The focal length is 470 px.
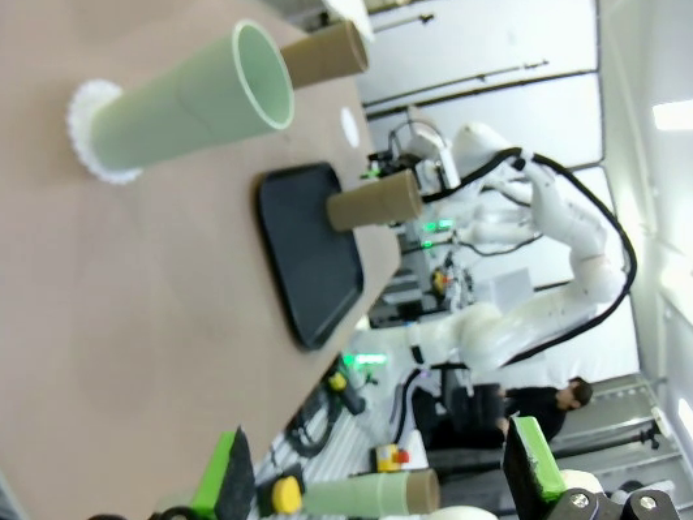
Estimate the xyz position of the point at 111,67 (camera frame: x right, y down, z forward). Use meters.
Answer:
(-0.224, -0.186, 0.391)

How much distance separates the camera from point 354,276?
91.7 centimetres

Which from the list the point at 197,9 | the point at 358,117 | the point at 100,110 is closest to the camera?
the point at 100,110

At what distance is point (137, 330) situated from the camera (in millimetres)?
376

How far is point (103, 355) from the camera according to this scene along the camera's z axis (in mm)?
334

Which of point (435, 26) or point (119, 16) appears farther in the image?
point (435, 26)

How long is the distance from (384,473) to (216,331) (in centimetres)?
51.0

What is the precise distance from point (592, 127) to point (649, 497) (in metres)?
4.47

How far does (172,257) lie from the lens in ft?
1.44

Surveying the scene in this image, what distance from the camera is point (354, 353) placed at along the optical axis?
1.21 m

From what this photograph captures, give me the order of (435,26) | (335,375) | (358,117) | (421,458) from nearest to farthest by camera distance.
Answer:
1. (335,375)
2. (358,117)
3. (421,458)
4. (435,26)

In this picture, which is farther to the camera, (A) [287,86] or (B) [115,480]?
(A) [287,86]

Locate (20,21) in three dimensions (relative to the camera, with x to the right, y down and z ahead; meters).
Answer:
(-0.265, -0.197, 0.287)

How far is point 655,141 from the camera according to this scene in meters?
3.39

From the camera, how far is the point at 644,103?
343.2cm

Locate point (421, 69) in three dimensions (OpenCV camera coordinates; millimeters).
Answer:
(637, -1611, 3777)

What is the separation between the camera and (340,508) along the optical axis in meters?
0.81

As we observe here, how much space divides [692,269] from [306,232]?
3694mm

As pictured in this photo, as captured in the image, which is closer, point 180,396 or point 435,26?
point 180,396

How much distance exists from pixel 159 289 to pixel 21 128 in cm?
19.2

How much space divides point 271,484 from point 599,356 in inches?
161.99

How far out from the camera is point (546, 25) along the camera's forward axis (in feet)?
11.33

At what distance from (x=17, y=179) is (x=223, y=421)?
1.001ft
